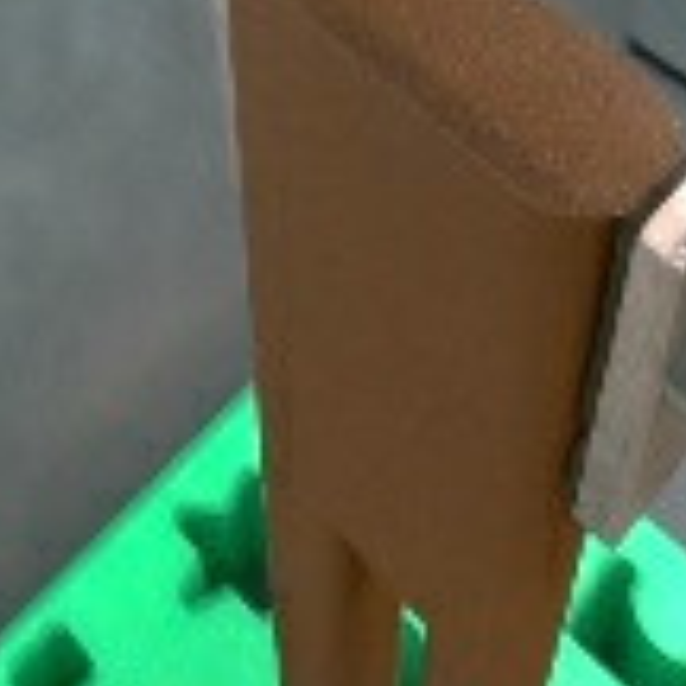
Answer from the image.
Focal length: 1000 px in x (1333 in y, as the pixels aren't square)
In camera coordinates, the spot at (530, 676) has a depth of 18 cm.
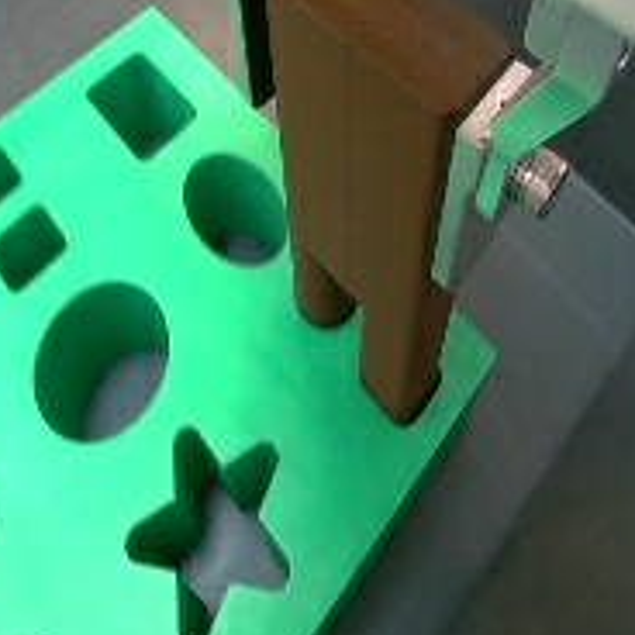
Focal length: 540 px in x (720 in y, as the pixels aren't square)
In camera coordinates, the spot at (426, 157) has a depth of 11 cm.
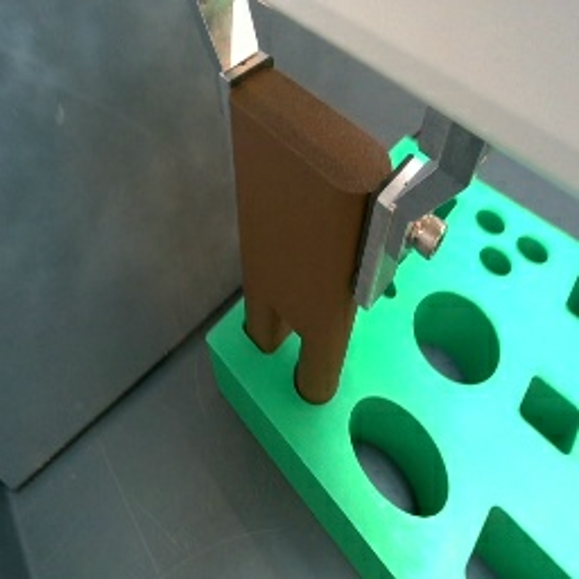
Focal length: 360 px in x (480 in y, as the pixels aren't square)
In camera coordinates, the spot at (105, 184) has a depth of 24 cm.
